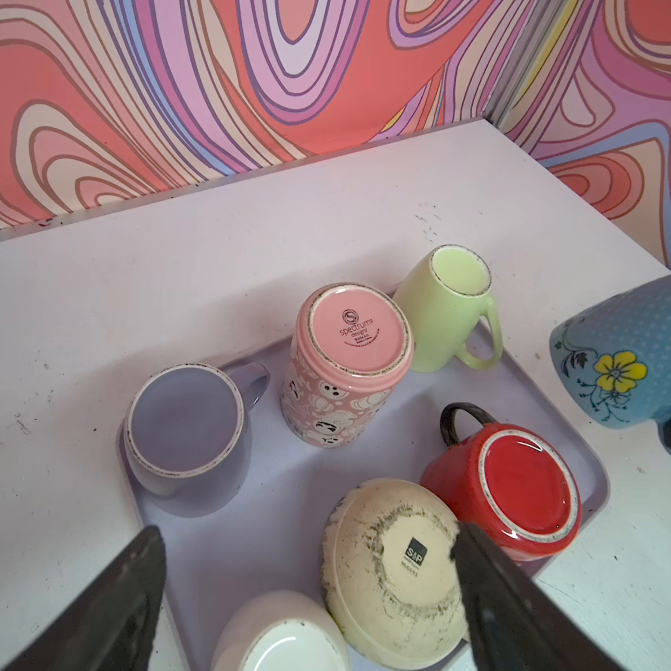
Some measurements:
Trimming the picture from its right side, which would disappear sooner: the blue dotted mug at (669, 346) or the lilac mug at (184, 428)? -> the blue dotted mug
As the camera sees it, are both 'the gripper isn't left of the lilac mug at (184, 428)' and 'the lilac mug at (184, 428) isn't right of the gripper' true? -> yes
